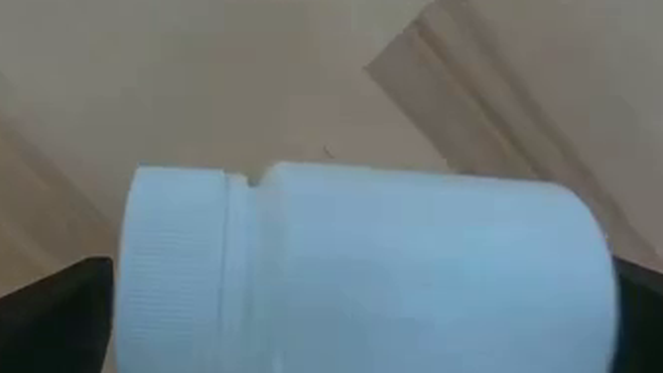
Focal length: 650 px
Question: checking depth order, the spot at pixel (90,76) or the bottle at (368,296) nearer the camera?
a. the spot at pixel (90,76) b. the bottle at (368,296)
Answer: b

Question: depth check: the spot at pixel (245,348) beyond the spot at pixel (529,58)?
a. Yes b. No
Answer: b

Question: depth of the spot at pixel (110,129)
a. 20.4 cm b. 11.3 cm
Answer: b

